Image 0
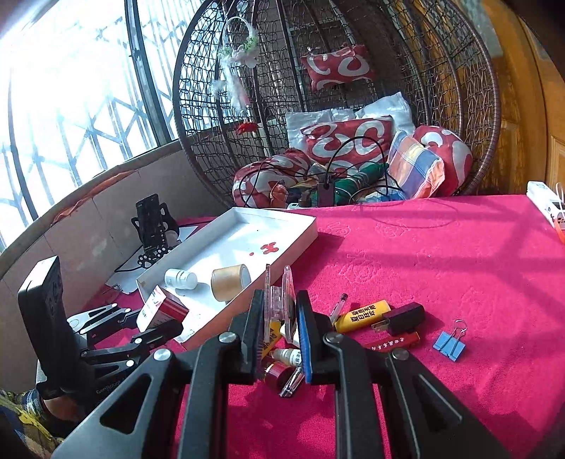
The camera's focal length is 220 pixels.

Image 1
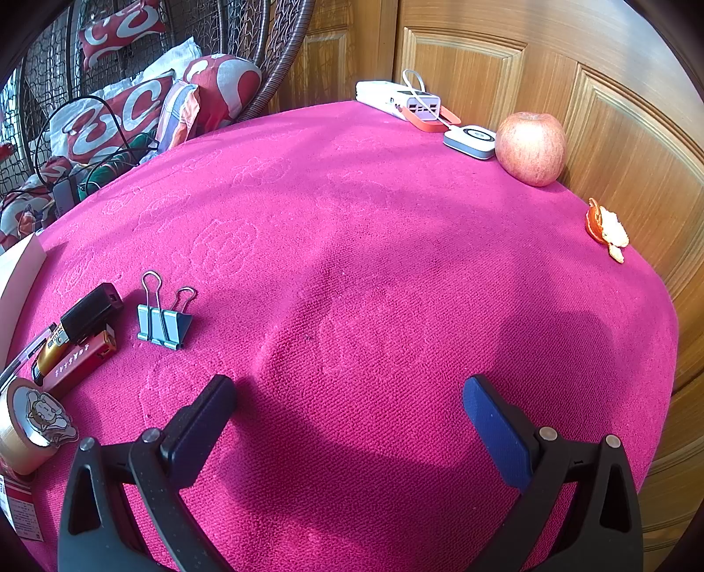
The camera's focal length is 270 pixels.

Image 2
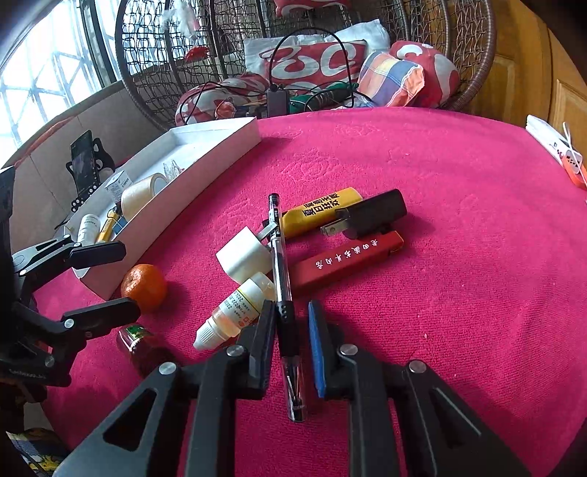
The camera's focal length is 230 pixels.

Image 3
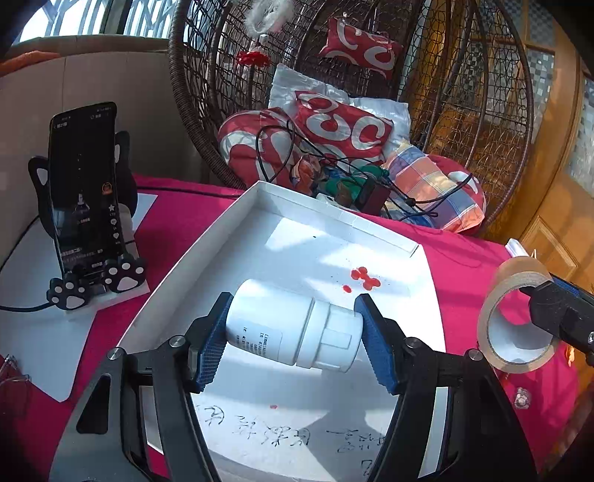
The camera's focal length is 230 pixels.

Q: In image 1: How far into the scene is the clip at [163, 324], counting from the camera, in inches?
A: Measured from the camera, the clip at [163, 324] is 4.6 inches away.
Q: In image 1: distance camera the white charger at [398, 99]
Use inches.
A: The camera's distance to the white charger at [398, 99] comes out to 12.0 inches.
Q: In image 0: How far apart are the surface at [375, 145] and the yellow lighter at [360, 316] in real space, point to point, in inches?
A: Measured in 3D, the distance from the surface at [375, 145] to the yellow lighter at [360, 316] is 28.3 inches.
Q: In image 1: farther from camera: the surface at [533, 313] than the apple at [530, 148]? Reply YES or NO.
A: NO
